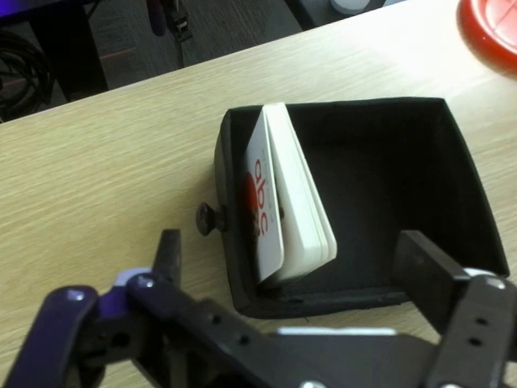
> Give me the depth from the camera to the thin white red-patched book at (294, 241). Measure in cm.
21.0
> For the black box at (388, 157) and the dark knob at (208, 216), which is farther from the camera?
black box
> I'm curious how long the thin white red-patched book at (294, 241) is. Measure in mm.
104
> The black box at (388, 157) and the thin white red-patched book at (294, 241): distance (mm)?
164
